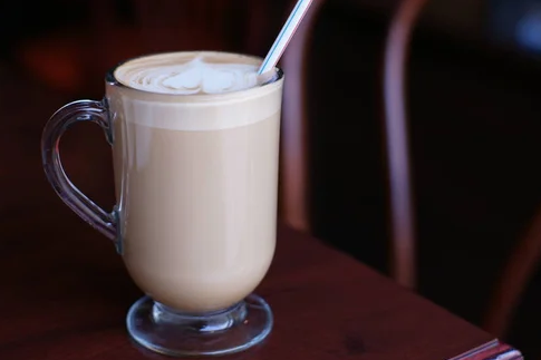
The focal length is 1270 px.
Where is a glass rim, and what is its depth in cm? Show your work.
Position in the image: (118, 84)
Endpoints: (105, 75), (283, 75)
Size in pixels = 283 - 105 = 178 px
Real size ≈ 8.3 cm
Depth = focal length · real size / size in pixels = 1270 · 8.3 / 178 = 59.2 cm
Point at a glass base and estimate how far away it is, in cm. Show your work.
Position in the image: (200, 328)
Endpoints: (128, 329), (271, 327)
Size in pixels = √((271 - 128)² + (329 - 327)²) = 143 px
Real size ≈ 6.9 cm
Depth = focal length · real size / size in pixels = 1270 · 6.9 / 143 = 61.3 cm
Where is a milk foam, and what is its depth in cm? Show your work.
Position in the image: (192, 76)
Endpoints: (116, 76), (273, 76)
Size in pixels = 273 - 116 = 157 px
Real size ≈ 7.4 cm
Depth = focal length · real size / size in pixels = 1270 · 7.4 / 157 = 59.9 cm
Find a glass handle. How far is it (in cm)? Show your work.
Position in the image: (57, 167)
Endpoints: (66, 105), (96, 230)
Size in pixels = √((96 - 66)² + (230 - 105)²) = 129 px
Real size ≈ 6.1 cm
Depth = focal length · real size / size in pixels = 1270 · 6.1 / 129 = 60.1 cm
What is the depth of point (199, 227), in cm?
58.4
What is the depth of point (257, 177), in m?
0.59
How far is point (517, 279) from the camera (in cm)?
76.3
